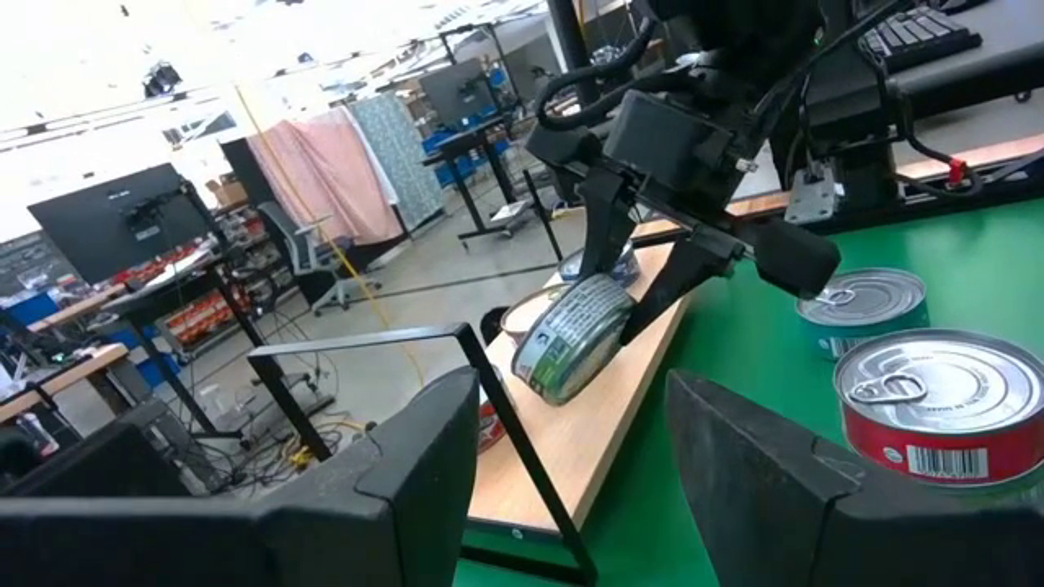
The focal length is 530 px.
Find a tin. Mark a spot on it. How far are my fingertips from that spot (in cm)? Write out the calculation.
Where the fingertips would meet: at (575, 390), depth ≈ 11.0 cm
Tin: at (571, 343), depth ≈ 28.6 cm
Ahead = object depth − fingertip depth = 28.6 − 11.0 = 17.6 cm
Right of the fingertips ≈ 1.4 cm
Down from the fingertips ≈ 0.5 cm
Total distance = √(ahead² + right² + down²) = √(17.6² + 1.4² + 0.5²) = 17.7 cm
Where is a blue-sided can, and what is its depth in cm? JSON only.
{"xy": [871, 304], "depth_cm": 38.2}
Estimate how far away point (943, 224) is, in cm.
49.7
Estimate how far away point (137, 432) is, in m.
2.062
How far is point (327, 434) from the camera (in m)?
2.577
